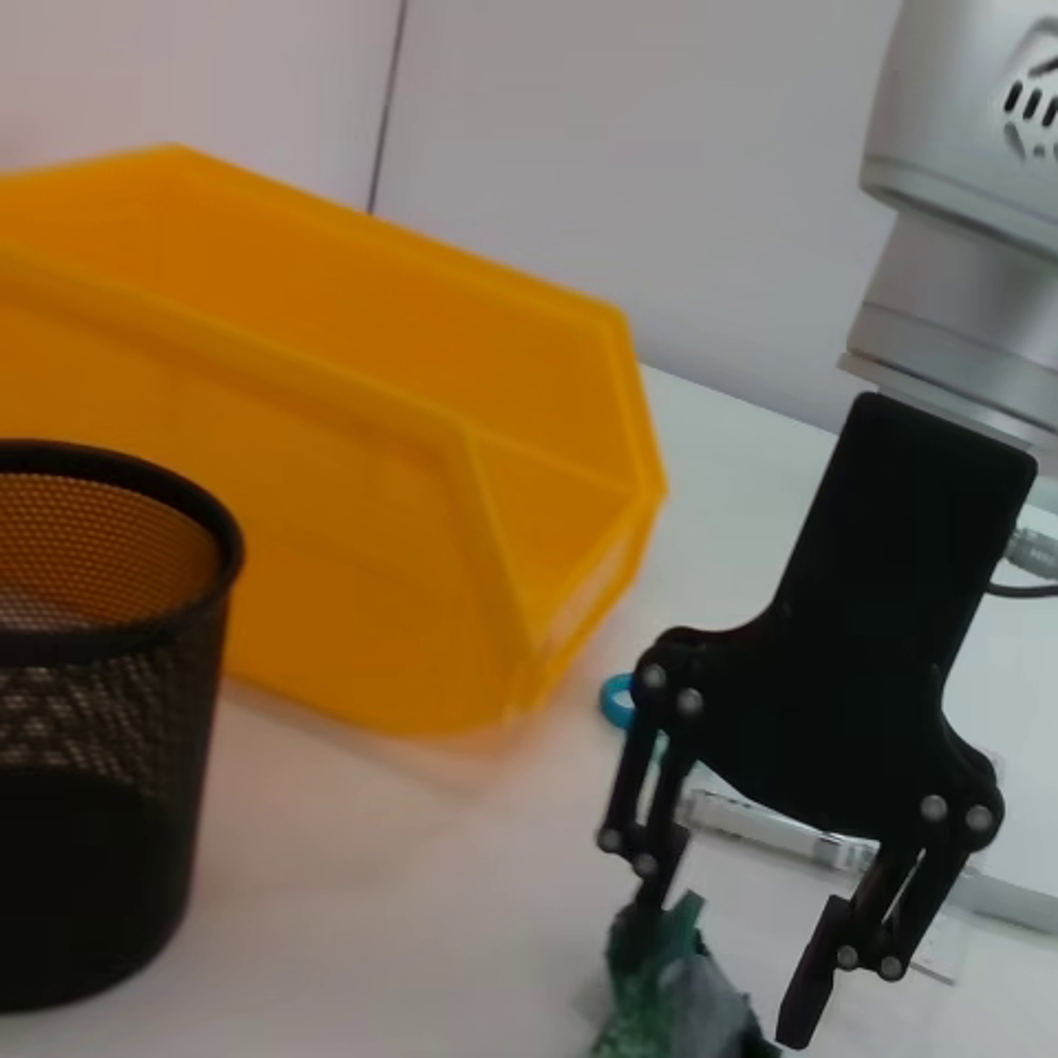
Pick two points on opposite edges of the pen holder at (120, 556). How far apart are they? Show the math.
Actual size ≈ 12.2 cm
Opposite edges: (121, 457), (121, 979)
Size in pixels = 979 - 457 = 522 px
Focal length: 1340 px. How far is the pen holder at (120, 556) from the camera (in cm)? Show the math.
Distance = focal length * actual size / size in pixels = 1340 * 12.2 / 522 = 31.3 cm
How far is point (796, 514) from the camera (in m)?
0.66
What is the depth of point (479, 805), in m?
0.40
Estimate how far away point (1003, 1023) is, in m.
0.39
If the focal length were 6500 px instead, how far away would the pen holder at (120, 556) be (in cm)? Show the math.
Distance = focal length * actual size / size in pixels = 6500 * 12.2 / 522 = 151.9 cm
